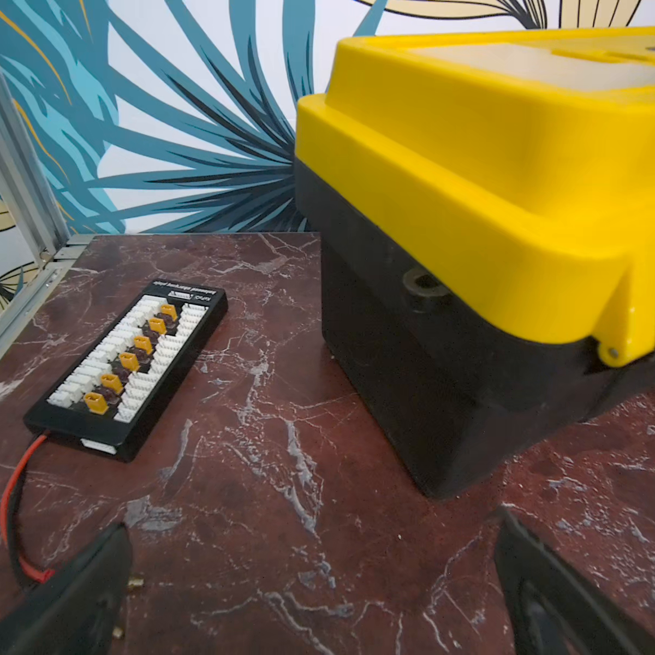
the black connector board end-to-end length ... 14.4 cm
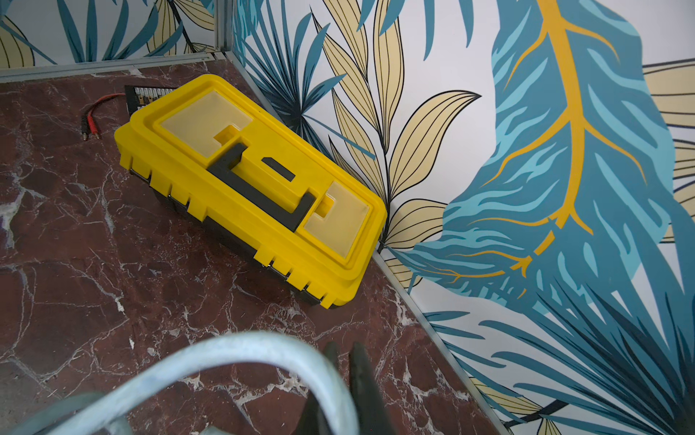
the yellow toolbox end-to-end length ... 33.4 cm
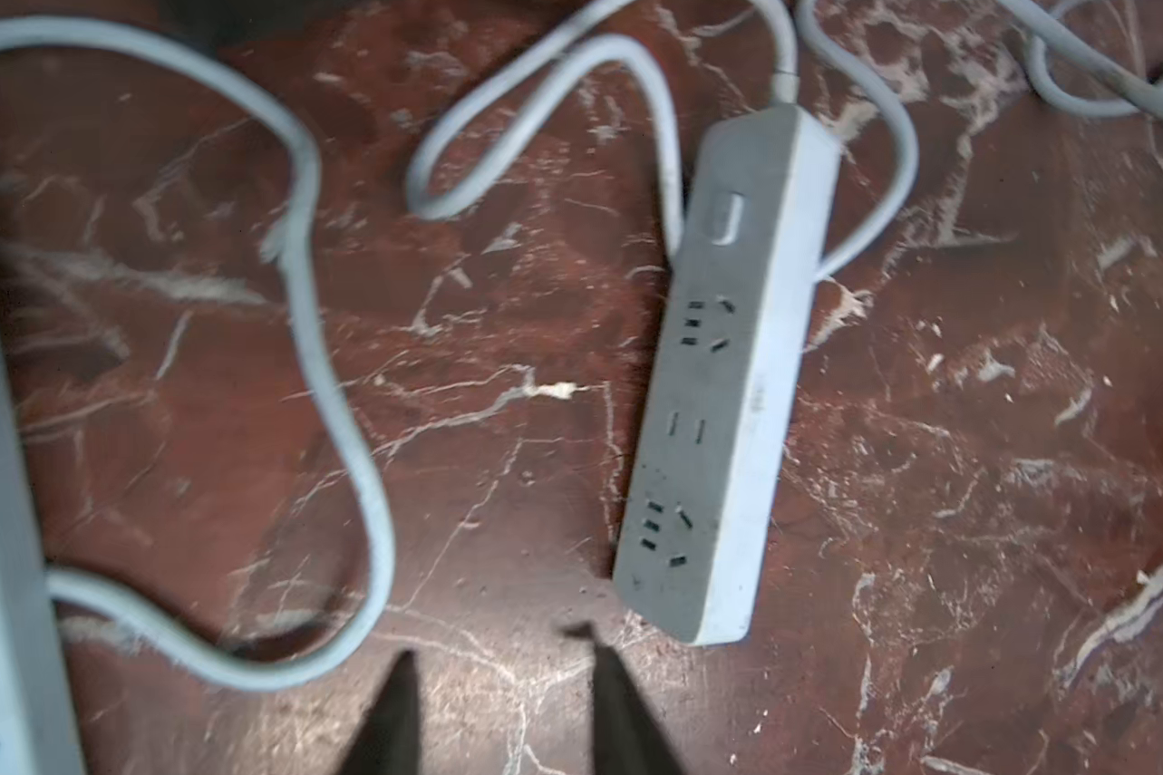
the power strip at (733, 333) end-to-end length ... 17.5 cm
